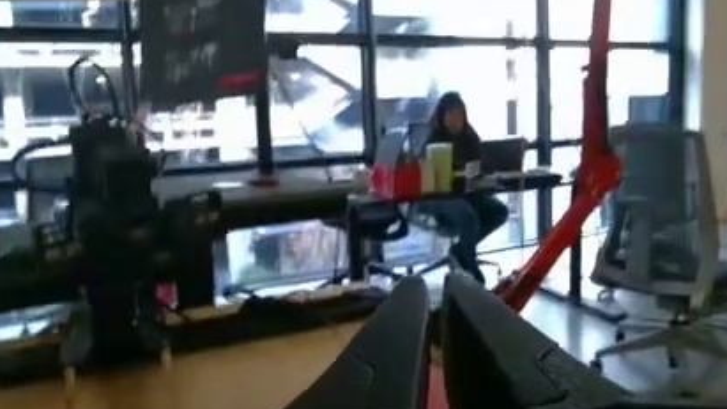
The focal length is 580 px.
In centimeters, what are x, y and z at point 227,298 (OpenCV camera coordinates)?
(-20.0, 13.8, 84.9)

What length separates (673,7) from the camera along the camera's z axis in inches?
166.71

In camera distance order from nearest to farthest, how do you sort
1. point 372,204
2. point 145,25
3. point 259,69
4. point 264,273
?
point 259,69, point 145,25, point 372,204, point 264,273

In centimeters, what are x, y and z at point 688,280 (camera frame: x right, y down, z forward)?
(132.8, 31.1, 230.9)

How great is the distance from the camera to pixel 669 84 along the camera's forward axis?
426.4 centimetres

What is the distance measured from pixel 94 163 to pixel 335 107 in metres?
3.134

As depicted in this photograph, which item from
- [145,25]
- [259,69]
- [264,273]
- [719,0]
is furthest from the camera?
[719,0]

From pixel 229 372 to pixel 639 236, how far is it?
232.6cm

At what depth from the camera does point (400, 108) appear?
3.821m

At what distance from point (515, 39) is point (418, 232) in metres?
1.589

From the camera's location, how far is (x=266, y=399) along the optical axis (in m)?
0.595

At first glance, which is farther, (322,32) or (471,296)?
(322,32)

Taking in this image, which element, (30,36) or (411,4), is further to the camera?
(411,4)

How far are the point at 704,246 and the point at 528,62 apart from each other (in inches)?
85.67

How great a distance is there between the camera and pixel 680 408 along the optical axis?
35 mm

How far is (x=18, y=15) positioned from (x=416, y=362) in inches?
137.29

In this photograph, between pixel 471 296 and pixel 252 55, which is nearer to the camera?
pixel 471 296

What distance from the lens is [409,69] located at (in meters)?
3.820

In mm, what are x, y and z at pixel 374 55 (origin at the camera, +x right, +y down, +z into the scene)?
(71, -962, 3725)

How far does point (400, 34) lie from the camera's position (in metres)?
3.784

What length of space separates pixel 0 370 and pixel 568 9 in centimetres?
430.6

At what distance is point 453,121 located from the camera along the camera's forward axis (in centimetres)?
318.7

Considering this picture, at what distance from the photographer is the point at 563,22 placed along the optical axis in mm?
4164
